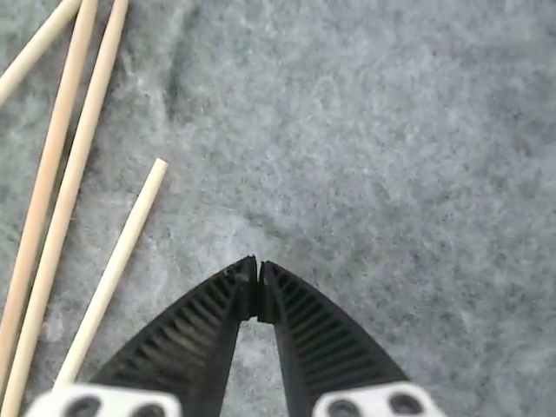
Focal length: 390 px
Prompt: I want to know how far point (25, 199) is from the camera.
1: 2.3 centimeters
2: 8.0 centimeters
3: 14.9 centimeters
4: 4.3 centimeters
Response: 3

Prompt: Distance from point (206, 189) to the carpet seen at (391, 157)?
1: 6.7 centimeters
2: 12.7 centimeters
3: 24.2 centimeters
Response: 1

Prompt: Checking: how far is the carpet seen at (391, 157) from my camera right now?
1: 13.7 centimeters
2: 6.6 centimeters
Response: 1

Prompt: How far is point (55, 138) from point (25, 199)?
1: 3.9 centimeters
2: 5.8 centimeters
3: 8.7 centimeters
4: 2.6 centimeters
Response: 4

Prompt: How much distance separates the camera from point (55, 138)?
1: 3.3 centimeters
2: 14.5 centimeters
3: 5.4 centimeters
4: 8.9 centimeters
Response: 2

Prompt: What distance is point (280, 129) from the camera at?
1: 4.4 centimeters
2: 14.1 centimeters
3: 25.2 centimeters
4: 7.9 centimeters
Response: 2

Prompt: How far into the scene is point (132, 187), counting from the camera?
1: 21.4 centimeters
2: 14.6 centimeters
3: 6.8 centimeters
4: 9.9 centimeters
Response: 2

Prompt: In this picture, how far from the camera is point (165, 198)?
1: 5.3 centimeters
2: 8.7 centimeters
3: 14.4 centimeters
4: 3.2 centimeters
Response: 3

